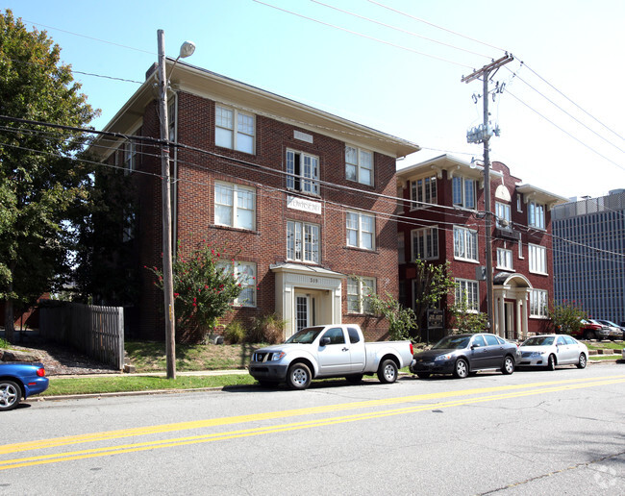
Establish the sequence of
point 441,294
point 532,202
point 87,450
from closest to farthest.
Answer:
point 87,450
point 441,294
point 532,202

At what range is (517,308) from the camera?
36.0 meters

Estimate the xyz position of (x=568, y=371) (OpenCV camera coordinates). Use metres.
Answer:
(9.35, 4.51, 20.52)

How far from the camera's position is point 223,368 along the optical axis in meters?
18.0

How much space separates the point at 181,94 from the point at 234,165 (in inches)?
132

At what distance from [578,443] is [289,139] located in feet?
62.2

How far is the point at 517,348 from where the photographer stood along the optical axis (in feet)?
67.5

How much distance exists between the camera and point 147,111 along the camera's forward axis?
77.2ft

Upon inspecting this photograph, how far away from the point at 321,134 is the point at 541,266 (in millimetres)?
21841

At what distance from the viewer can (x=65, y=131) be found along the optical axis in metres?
20.0

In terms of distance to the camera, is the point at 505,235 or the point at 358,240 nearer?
the point at 358,240

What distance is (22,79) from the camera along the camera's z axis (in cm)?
1847

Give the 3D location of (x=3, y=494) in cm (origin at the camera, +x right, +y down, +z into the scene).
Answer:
(-288, 230, 525)

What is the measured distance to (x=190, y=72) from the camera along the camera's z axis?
20.7 meters

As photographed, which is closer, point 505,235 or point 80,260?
point 80,260

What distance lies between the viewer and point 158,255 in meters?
21.3

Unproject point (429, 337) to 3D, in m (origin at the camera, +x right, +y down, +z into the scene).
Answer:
(6.25, 4.81, 30.08)

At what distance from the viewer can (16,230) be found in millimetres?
17531

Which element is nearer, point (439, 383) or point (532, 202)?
point (439, 383)

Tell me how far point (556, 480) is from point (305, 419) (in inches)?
173

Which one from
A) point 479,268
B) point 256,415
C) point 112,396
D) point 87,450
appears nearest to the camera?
point 87,450

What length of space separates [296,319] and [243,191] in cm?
593

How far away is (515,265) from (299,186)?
18.9 meters
